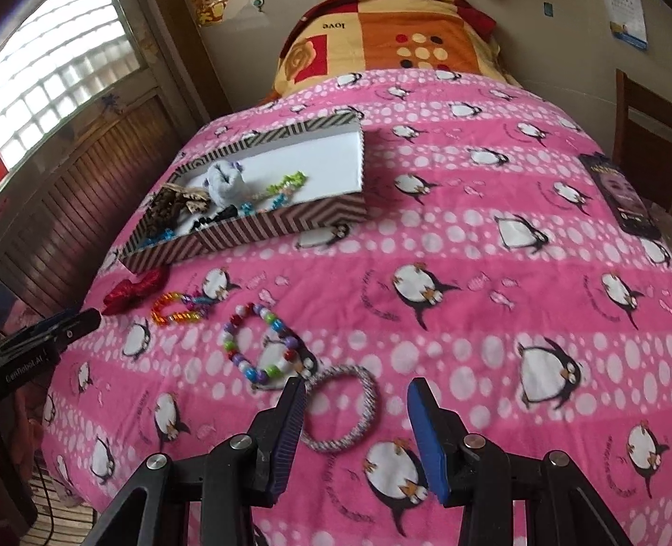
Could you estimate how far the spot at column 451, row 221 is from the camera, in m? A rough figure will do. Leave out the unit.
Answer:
0.26
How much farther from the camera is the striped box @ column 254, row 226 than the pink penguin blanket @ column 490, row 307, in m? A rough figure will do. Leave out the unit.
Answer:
0.09
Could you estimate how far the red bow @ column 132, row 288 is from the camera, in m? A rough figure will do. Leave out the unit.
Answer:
0.29
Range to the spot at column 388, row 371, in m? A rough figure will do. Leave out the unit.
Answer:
0.18
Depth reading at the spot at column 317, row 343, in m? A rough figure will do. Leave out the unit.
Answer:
0.21
